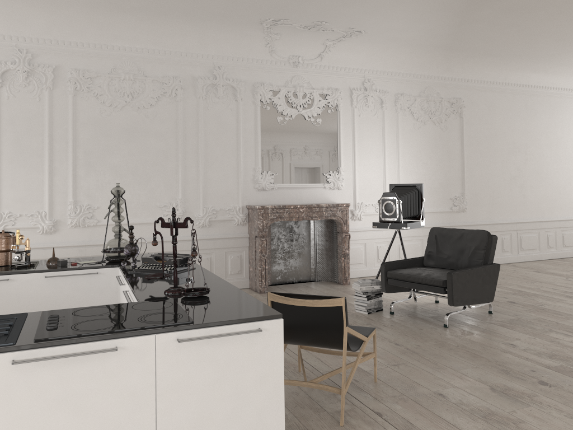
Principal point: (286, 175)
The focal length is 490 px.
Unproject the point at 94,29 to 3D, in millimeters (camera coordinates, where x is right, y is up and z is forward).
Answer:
(-2557, 1947, 6599)

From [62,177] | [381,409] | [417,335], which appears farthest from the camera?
[62,177]

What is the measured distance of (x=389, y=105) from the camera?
8.51 m

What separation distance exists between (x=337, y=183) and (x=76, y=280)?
4.90 m

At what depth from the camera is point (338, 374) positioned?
391cm

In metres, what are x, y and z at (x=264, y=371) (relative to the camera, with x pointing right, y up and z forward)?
(-0.10, -0.89, 2.24)

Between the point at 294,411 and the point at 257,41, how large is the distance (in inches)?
217

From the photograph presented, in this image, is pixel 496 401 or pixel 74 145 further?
pixel 74 145

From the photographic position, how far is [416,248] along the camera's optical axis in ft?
28.2

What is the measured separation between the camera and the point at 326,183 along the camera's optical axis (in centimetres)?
795

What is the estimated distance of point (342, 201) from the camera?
26.5ft

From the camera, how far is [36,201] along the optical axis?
634cm

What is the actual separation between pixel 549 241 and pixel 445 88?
3.83 m

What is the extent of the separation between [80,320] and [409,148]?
7.22 m

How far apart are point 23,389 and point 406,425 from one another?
222 centimetres

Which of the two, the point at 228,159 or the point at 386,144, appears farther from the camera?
the point at 386,144

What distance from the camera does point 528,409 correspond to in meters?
3.24

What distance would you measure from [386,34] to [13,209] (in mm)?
5768

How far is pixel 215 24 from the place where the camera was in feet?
22.8

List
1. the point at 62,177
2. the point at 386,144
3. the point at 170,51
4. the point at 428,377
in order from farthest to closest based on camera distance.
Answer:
the point at 386,144
the point at 170,51
the point at 62,177
the point at 428,377

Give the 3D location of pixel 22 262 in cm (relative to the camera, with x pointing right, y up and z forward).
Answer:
(-219, -73, 411)

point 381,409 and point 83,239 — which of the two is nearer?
point 381,409

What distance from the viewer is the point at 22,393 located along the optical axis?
186 cm
